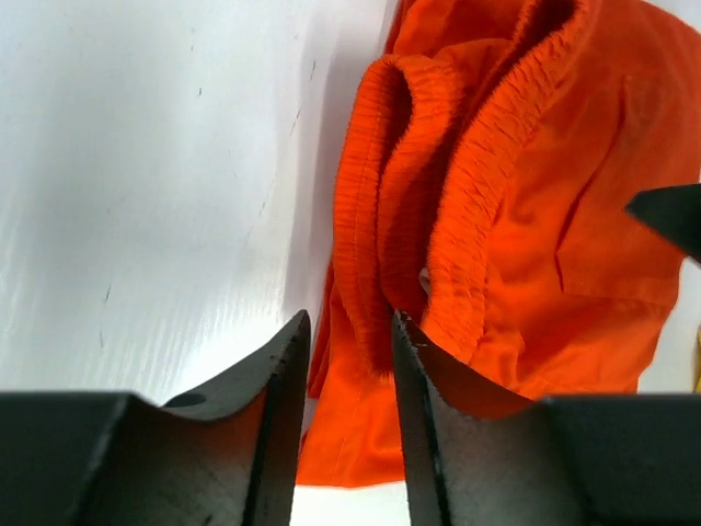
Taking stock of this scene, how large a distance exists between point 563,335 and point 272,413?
0.223 meters

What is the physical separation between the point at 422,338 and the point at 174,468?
0.256ft

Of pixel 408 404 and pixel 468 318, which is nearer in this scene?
pixel 408 404

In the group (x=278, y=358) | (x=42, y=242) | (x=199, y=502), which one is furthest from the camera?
(x=42, y=242)

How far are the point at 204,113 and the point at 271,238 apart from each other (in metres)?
0.062

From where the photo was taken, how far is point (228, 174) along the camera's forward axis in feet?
0.631

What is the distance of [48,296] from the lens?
168 mm

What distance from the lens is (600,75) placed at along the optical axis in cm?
26.7

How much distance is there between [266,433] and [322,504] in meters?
0.187

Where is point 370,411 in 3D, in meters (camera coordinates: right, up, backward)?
(0.009, -0.077, -0.227)

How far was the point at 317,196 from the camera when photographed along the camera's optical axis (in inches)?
8.34

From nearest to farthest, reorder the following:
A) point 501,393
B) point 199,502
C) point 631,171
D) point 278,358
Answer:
point 199,502
point 501,393
point 278,358
point 631,171

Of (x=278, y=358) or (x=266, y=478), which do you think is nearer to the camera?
(x=266, y=478)

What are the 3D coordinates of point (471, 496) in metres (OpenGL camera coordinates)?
(0.017, -0.033, -0.061)

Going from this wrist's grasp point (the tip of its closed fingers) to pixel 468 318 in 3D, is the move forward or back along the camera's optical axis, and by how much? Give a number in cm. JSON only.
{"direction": "forward", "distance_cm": 4.3}

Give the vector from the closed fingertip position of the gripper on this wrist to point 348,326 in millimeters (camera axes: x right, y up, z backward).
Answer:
(-1, -12, -64)

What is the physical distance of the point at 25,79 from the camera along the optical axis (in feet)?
0.513

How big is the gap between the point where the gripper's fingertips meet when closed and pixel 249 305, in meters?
0.072

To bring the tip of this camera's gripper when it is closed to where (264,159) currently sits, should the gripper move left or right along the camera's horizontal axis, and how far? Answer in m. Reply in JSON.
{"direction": "left", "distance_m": 0.040}

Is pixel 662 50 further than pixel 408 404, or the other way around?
pixel 662 50

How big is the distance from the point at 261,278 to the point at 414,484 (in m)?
0.128

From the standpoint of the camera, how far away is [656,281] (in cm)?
28.8

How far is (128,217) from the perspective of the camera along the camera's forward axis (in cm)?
17.7

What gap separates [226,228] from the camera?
0.639 feet

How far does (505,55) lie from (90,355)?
0.234m

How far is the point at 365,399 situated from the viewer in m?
0.223

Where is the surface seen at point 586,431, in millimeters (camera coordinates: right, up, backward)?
(18, -13, -33)
